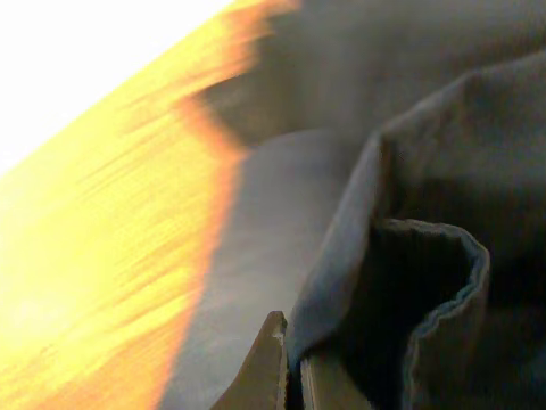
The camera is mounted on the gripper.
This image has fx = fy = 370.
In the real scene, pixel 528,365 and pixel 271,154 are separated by 25.1 centimeters, point to point.
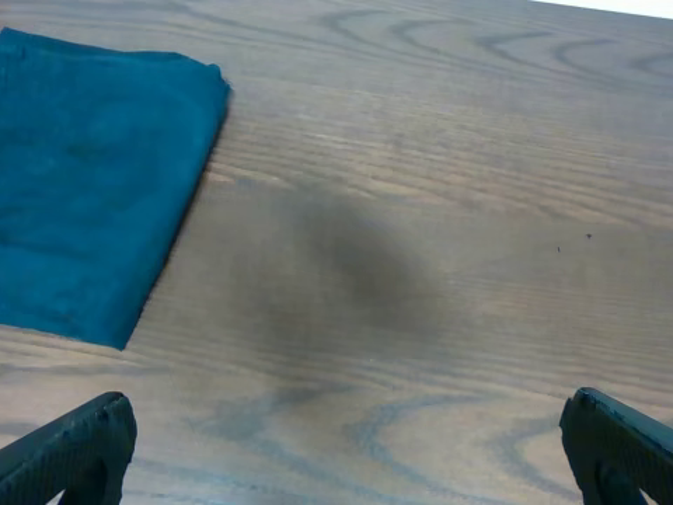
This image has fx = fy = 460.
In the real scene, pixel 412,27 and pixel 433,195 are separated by 24.9 centimeters, point to point.
